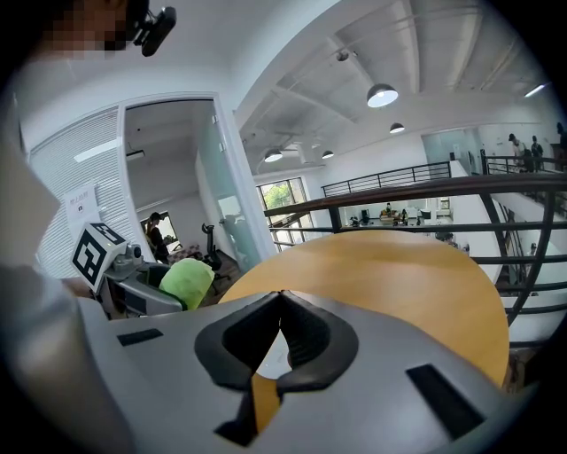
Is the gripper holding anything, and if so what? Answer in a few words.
Nothing, as far as I can see.
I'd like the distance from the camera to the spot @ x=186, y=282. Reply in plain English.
The spot @ x=186, y=282 has a depth from the camera of 0.14 meters.
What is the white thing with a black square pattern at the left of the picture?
It's a block with a black-and-white fiducial marker printed on it.
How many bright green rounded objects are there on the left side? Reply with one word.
One
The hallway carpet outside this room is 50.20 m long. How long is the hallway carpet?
The hallway carpet is 50.20 m long.
